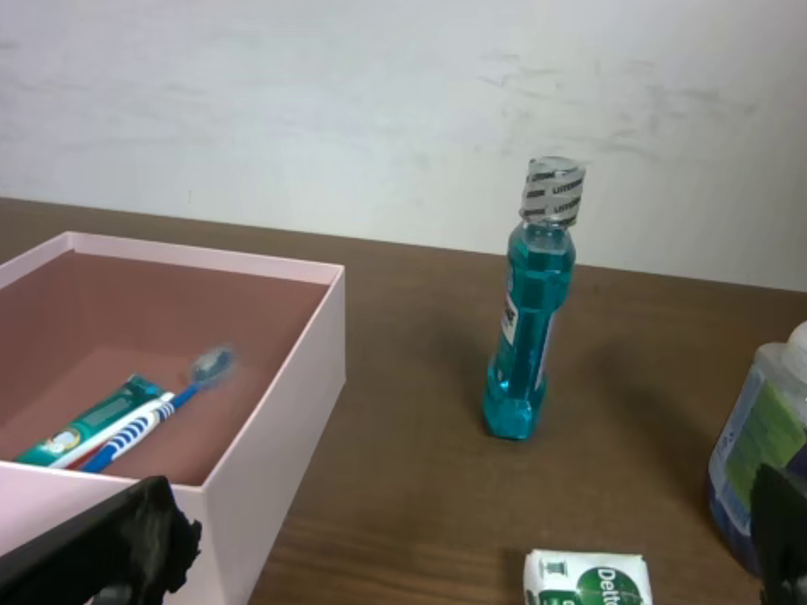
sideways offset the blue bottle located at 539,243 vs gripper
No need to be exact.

It's 5 centimetres right.

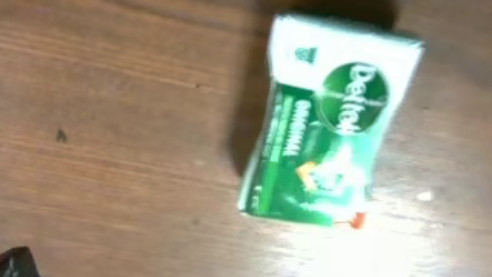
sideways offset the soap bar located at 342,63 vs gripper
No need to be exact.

It's 2 centimetres right.

